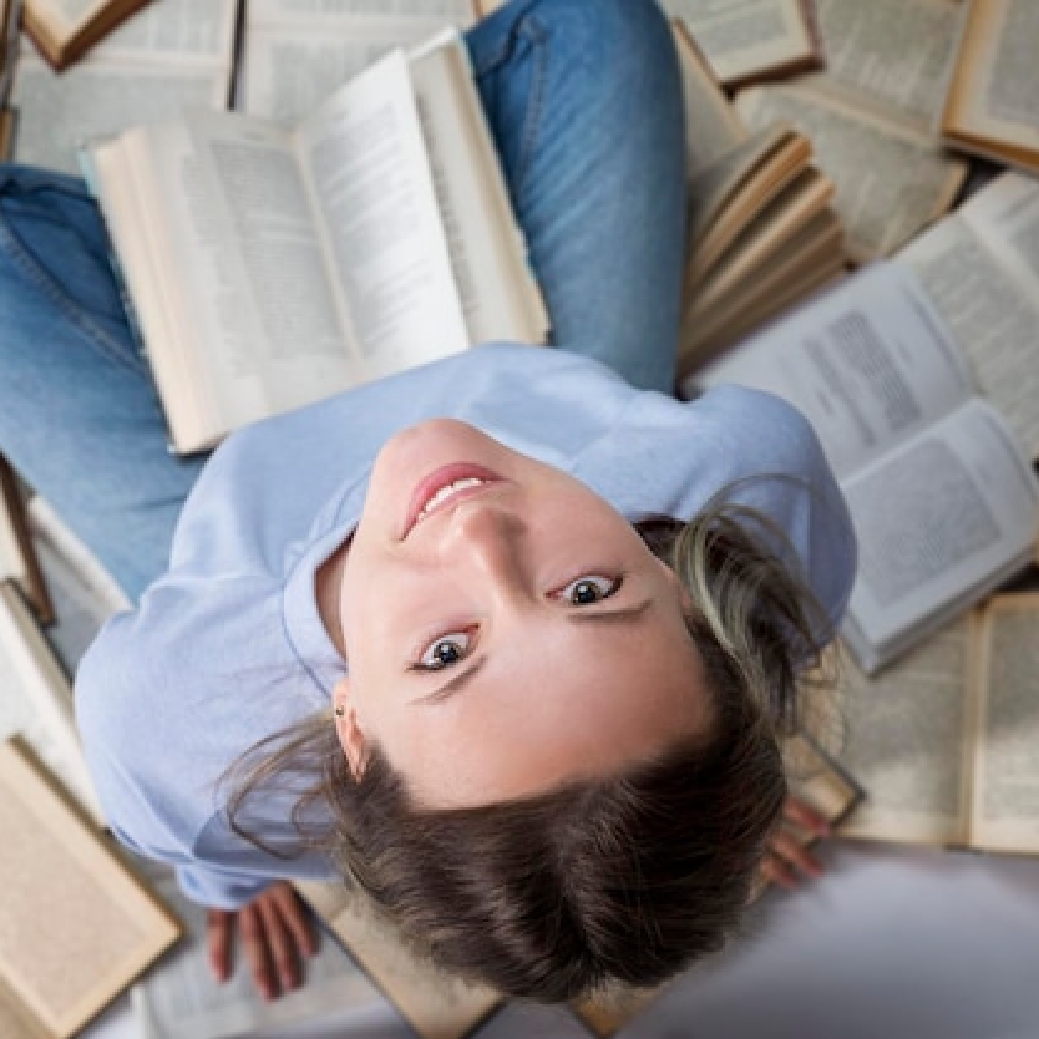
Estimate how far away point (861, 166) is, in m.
1.42
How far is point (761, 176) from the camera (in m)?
1.29
